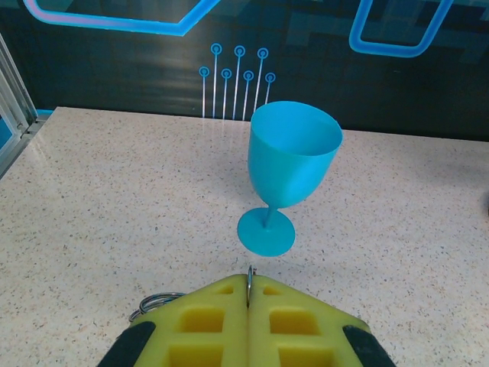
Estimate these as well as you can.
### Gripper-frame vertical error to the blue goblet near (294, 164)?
down 1.0 in

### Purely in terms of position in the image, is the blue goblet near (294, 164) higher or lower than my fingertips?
higher

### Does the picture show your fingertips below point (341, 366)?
no

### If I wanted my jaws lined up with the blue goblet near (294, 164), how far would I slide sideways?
right 1.4 in

